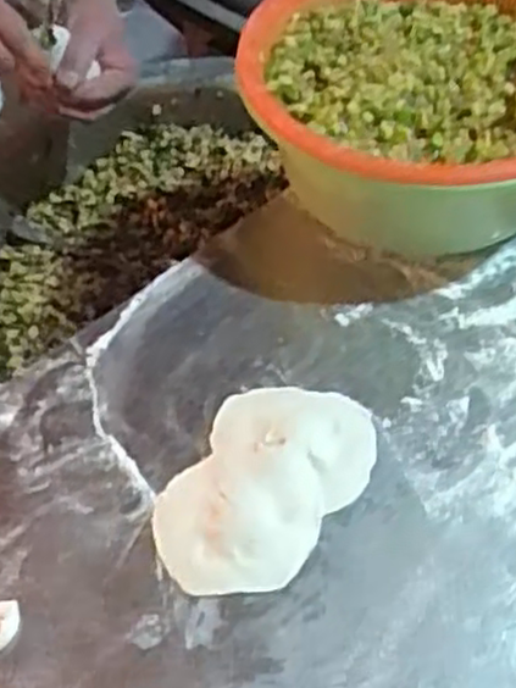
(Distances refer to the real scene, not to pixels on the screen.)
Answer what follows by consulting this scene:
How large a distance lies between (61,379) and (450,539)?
274 mm

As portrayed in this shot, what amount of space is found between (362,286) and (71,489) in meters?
0.248

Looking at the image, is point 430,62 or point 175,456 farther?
point 430,62

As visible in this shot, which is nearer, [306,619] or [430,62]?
[306,619]

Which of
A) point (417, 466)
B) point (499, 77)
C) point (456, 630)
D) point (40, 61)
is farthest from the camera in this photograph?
point (40, 61)

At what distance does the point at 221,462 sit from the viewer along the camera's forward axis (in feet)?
1.830

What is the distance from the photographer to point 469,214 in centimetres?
68.0

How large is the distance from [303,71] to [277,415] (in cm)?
27.1

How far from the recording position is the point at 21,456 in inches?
22.76

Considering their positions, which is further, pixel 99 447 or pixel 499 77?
pixel 499 77

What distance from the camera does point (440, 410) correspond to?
1.913 feet

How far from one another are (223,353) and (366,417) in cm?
11.0

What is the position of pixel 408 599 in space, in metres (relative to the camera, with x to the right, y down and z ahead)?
(0.084, 0.143, 0.503)

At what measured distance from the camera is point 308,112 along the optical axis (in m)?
0.649

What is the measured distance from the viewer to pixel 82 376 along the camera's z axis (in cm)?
61.5

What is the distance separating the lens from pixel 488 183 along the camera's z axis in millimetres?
566

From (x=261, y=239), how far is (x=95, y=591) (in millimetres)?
287

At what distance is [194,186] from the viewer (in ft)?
3.151

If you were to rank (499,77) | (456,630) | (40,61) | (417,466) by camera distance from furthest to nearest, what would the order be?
(40,61)
(499,77)
(417,466)
(456,630)

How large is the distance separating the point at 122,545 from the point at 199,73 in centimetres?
61.0

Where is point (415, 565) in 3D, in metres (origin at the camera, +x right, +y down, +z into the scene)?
(0.090, 0.127, 0.516)

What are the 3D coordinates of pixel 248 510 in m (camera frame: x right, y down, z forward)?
(-0.006, 0.098, 0.532)

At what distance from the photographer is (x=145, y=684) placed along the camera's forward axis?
484mm
